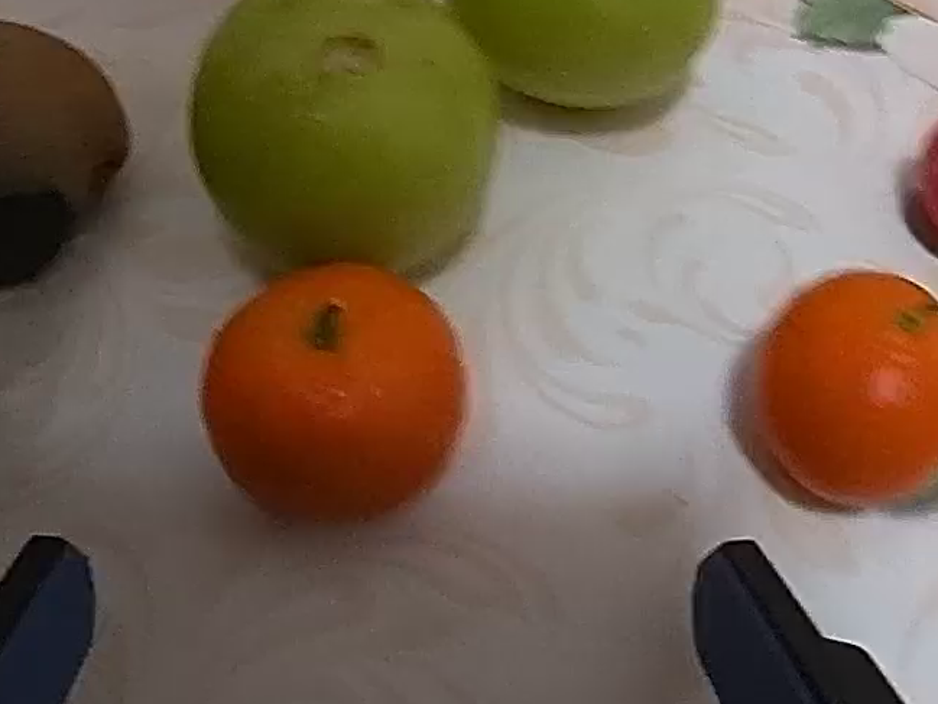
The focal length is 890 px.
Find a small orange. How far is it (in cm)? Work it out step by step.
Pixel: (334, 391)
Opposite edges: (200, 393), (469, 393)
Span in the image = 469 − 200 = 269 px
Real span ≈ 3.7 cm
Distance from the camera = focal length × real span / span in the image = 890 × 3.7 / 269 = 12.2 cm
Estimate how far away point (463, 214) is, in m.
0.14
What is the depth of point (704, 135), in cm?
17.5
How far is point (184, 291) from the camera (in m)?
0.16
